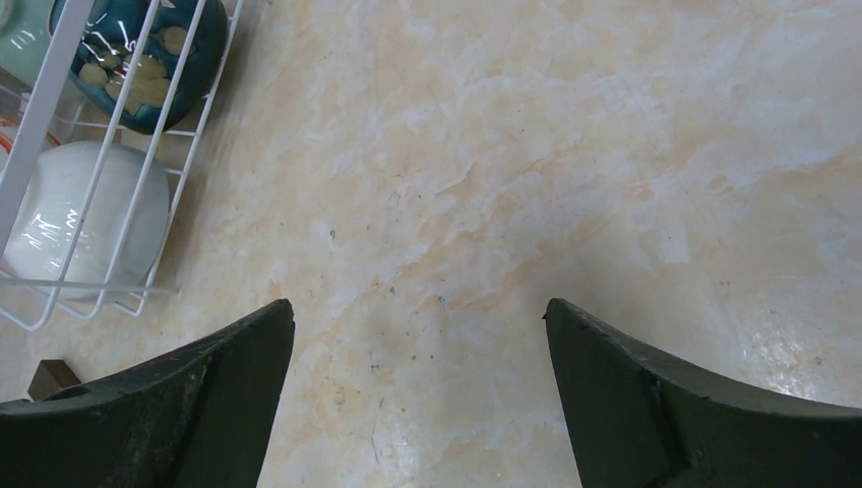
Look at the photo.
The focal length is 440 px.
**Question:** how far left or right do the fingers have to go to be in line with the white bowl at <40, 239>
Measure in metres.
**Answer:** left by 0.231

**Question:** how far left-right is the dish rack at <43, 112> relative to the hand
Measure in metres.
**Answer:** left by 0.193

